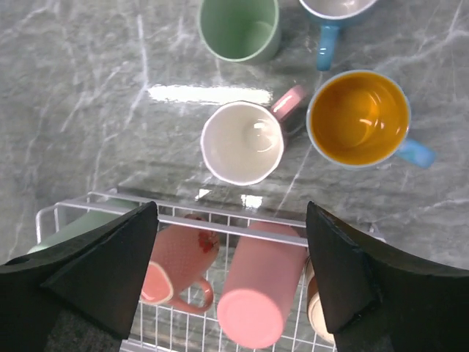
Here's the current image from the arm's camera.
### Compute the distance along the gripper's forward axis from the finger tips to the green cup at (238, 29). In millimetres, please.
267

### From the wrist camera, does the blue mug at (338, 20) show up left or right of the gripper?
right

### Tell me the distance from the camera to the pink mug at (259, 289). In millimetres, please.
245

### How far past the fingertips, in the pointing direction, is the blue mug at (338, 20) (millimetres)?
181

